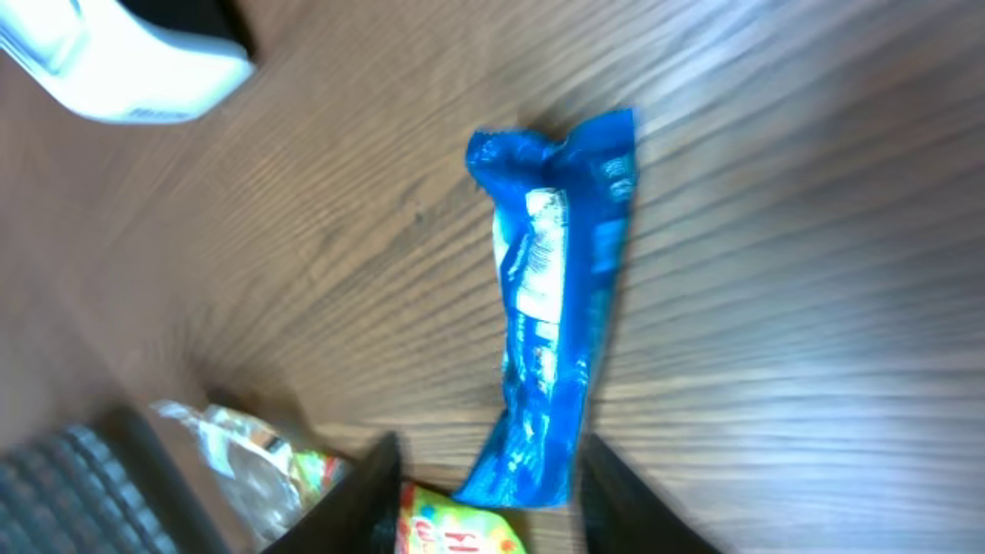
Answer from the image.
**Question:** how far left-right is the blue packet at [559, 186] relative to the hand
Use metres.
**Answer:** From here, 0.023m to the right.

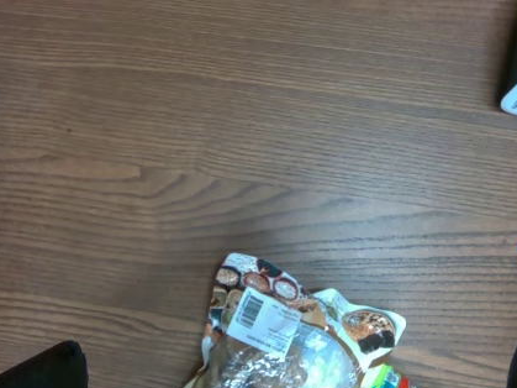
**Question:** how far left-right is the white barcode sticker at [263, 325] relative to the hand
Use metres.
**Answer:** From here, 0.022m to the left.

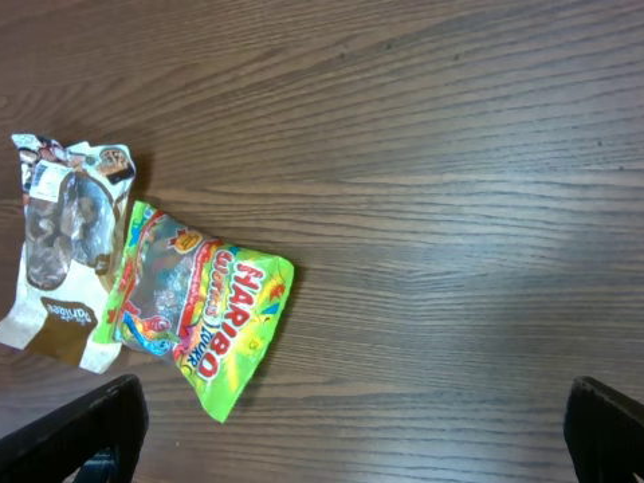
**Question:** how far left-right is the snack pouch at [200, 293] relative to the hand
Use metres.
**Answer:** From here, 0.133m to the left.

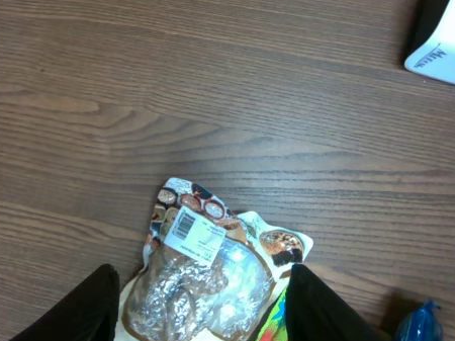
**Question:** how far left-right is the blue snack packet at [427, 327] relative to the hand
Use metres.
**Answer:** From here, 0.204m to the right.

